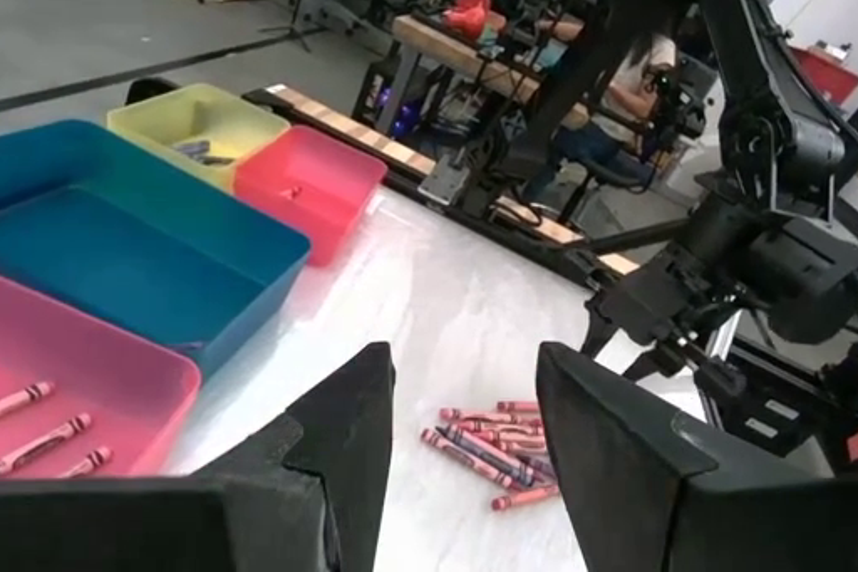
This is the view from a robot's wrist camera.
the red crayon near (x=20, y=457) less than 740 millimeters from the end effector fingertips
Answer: Yes
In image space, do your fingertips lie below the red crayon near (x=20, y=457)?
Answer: No
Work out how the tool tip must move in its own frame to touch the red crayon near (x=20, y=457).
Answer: Left 234 millimeters, then down 145 millimeters, then forward 154 millimeters
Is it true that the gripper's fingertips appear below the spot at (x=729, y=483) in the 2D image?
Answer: No
